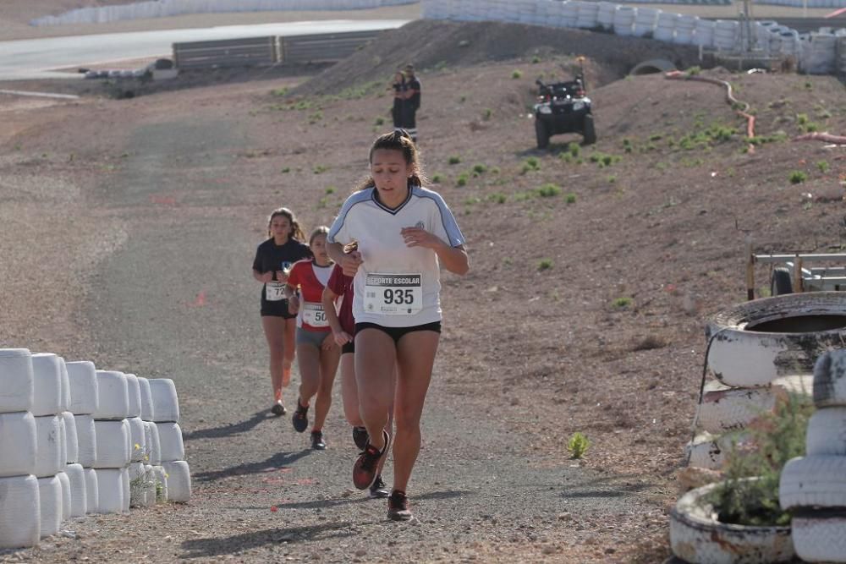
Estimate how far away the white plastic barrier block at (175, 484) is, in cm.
1767.2
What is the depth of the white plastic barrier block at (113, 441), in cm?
1514.8
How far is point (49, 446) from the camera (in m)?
12.617
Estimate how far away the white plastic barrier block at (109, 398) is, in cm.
1528.1
